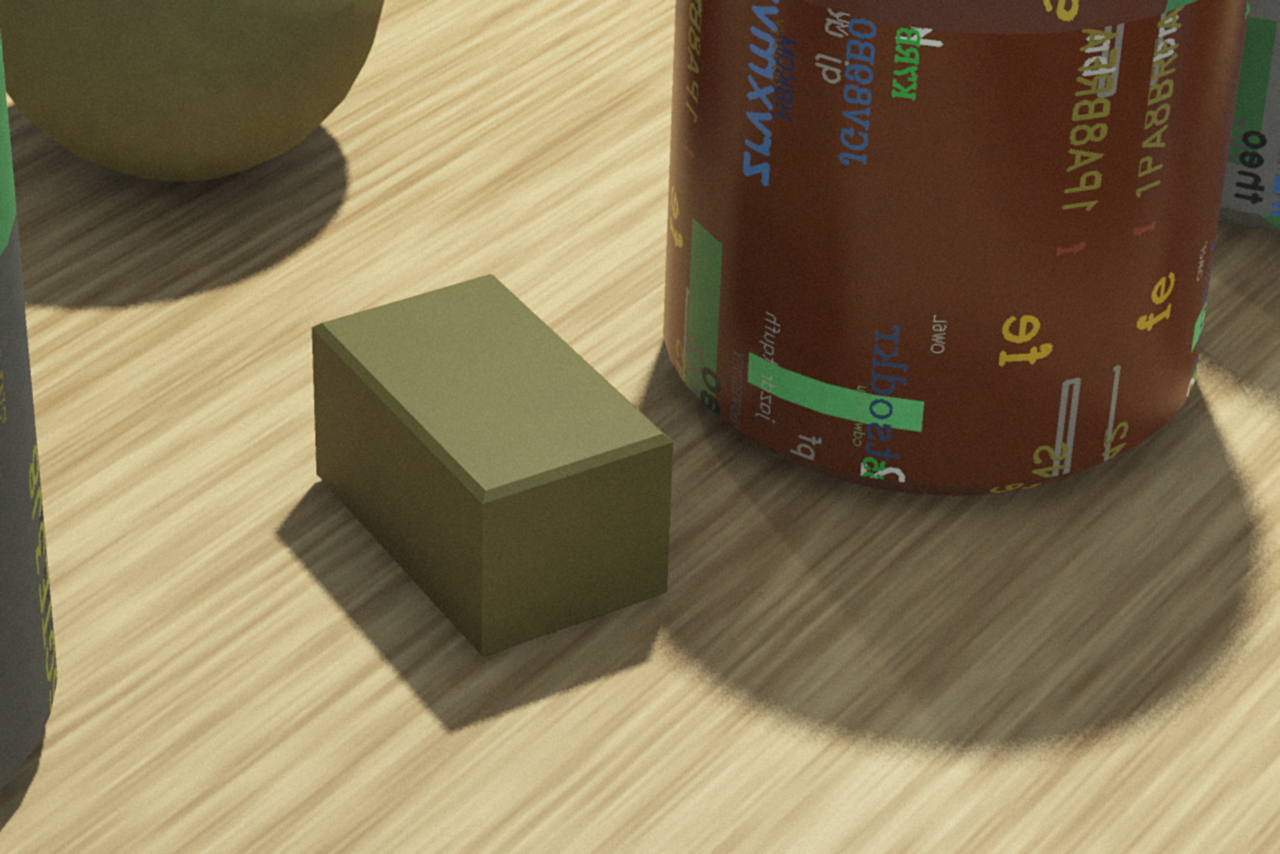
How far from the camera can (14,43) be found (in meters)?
0.513

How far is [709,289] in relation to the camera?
473mm

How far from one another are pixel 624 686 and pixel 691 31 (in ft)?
0.301

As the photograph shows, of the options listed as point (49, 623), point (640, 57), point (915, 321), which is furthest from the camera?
point (640, 57)

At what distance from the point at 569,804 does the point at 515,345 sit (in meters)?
0.071

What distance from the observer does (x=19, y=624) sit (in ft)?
1.323

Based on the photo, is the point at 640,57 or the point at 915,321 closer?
the point at 915,321

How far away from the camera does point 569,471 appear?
0.433 meters

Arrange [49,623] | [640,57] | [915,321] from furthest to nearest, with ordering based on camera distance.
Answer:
[640,57]
[915,321]
[49,623]

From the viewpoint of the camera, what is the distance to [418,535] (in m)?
0.448

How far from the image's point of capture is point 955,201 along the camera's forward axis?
0.443 meters

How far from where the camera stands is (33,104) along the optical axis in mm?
519

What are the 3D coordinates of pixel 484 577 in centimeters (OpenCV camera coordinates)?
(-2.0, 2.0, 43.4)

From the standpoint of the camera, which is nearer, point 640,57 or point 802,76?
point 802,76

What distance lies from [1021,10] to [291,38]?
5.17 inches

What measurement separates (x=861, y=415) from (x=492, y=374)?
53 millimetres

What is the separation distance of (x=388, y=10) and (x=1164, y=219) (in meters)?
0.189

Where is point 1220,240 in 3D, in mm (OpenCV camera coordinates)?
(94, -30, 538)

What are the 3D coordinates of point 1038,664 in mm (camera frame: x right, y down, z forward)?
(53, 32, 445)

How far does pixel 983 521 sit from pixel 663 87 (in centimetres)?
13.5

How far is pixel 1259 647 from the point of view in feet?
1.474

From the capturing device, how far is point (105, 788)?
41.8cm
